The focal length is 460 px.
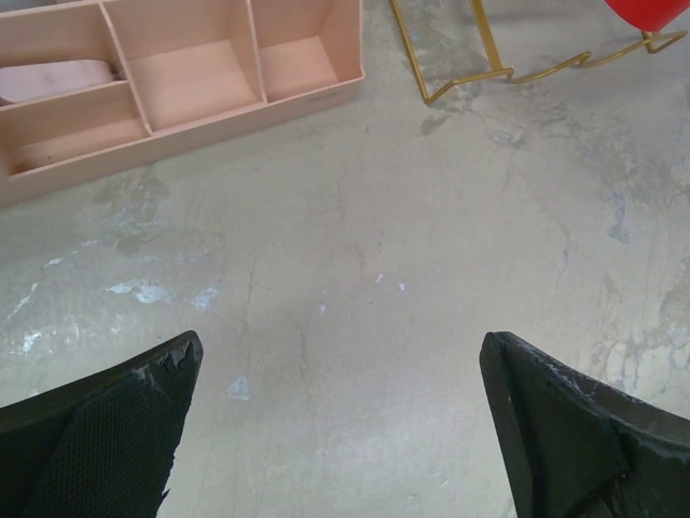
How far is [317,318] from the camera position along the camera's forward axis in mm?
362

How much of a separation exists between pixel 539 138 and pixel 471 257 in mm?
154

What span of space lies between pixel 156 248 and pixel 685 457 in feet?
1.08

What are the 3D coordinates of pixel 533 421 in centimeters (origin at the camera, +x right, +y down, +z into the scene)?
(4.8, 4.1, 11.4)

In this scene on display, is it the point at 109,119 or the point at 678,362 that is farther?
the point at 678,362

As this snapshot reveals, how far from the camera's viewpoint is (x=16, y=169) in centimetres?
29.9

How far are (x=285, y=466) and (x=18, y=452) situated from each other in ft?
0.96

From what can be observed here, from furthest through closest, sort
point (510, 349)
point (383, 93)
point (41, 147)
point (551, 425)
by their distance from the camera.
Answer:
point (383, 93), point (41, 147), point (510, 349), point (551, 425)

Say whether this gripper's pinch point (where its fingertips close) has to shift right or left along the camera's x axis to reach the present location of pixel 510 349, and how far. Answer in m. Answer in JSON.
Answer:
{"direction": "right", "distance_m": 0.046}

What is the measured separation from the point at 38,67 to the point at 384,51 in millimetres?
264

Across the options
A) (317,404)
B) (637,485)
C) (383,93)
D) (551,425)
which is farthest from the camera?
(383,93)

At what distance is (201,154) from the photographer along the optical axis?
0.35 m

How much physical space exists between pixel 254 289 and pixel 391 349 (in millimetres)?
121

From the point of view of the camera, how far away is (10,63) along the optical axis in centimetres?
27.2

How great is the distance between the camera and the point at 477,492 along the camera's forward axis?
38.6 centimetres

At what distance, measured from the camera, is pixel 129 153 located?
1.018 ft

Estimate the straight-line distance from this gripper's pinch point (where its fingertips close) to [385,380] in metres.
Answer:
0.24

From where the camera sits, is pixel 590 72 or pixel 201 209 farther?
pixel 590 72

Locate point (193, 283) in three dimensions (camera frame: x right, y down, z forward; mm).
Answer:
(-107, 17, 337)

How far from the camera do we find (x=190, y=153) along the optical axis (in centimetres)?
34.9

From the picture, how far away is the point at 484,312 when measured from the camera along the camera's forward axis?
1.354 ft

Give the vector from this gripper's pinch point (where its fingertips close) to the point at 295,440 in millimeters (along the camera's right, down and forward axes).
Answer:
(-38, 108, 196)

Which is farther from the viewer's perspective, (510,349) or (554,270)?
(554,270)

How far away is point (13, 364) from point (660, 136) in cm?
65.9

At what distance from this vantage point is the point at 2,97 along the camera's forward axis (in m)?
0.27

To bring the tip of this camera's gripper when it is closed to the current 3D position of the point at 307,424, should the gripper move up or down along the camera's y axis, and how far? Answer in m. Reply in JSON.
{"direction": "down", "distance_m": 0.098}

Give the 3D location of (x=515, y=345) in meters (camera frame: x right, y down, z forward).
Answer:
(0.049, 0.025, 0.130)
